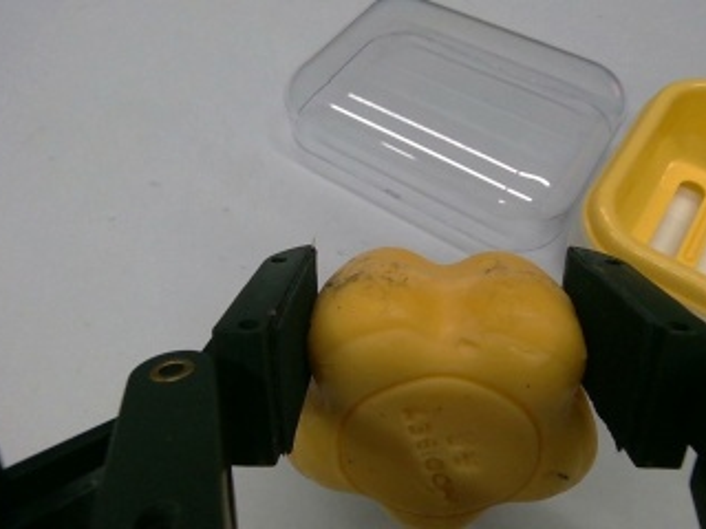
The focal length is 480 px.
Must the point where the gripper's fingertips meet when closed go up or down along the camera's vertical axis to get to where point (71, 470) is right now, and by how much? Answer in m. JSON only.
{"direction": "down", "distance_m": 0.020}

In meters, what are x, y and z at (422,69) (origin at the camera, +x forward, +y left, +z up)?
(0.235, -0.035, 0.097)

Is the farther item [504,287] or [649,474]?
[649,474]

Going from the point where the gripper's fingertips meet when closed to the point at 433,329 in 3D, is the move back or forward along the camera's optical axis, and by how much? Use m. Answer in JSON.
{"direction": "back", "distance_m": 0.032}

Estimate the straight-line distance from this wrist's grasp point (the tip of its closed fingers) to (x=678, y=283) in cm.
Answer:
7.8

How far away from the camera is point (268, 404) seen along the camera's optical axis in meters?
0.074

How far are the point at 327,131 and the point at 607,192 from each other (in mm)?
125

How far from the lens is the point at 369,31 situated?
9.91 inches

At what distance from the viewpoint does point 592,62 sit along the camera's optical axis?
0.227m

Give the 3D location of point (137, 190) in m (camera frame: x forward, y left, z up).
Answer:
(0.214, 0.091, 0.032)

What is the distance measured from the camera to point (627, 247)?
0.136 meters

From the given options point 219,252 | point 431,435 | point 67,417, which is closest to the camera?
point 431,435

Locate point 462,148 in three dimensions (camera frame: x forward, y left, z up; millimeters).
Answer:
(207, -48, 51)

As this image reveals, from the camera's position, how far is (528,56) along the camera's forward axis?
9.16 inches

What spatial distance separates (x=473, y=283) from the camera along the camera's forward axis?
0.086 metres

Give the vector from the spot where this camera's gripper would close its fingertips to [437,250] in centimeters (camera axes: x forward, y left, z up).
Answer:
(7.3, -1.4, 1.4)

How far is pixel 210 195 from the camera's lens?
0.209 metres

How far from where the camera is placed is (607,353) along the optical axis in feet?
0.256

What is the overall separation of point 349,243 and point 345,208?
0.017 meters

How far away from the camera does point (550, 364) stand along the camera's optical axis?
7.5cm

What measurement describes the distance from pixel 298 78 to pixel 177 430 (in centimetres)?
21.2

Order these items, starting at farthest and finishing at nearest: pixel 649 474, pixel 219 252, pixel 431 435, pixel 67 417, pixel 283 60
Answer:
pixel 283 60
pixel 219 252
pixel 67 417
pixel 649 474
pixel 431 435

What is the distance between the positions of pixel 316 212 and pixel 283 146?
0.134 ft

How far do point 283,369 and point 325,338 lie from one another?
10 mm

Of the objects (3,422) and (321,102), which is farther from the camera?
(321,102)

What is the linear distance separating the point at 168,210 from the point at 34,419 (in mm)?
89

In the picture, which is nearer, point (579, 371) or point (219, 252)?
point (579, 371)
